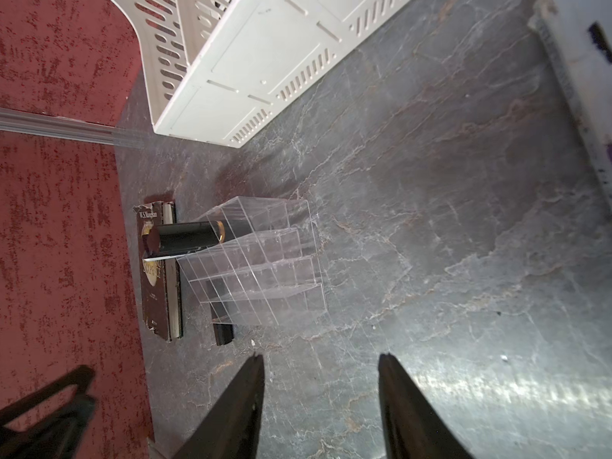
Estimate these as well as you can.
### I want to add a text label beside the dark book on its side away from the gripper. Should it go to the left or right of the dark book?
Left.

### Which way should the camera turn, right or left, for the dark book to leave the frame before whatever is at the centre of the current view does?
Right.

